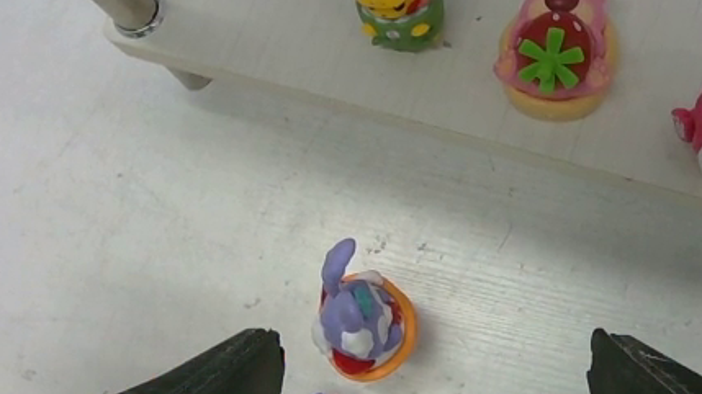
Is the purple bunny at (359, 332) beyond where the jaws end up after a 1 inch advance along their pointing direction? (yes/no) yes
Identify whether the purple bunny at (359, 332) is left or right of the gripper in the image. left
